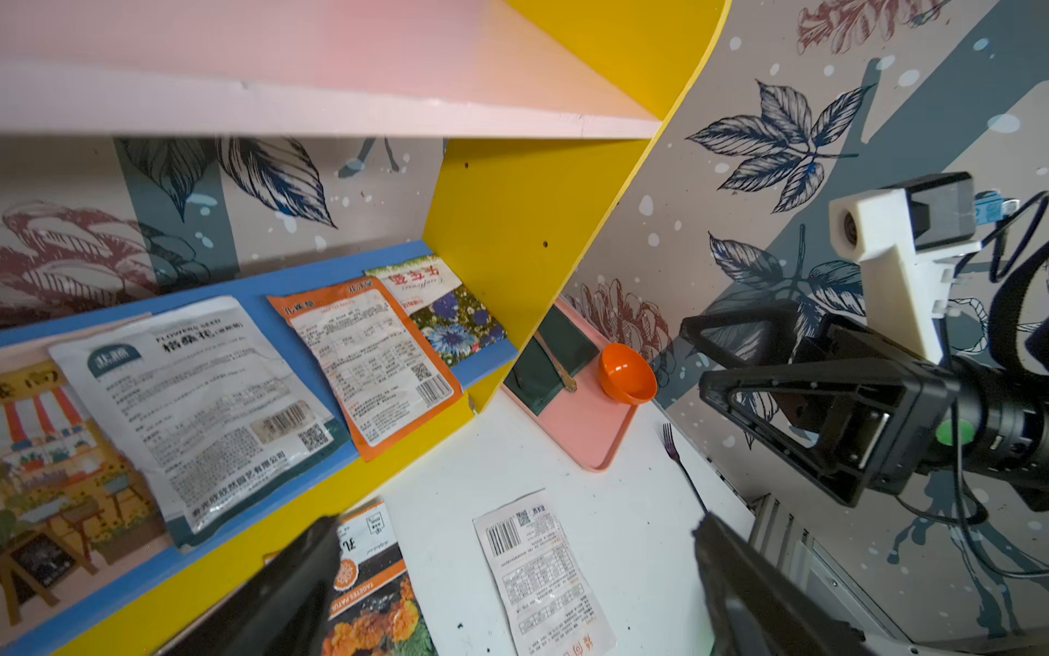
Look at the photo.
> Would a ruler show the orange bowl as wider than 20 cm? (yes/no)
No.
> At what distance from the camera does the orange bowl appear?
66.8 cm.
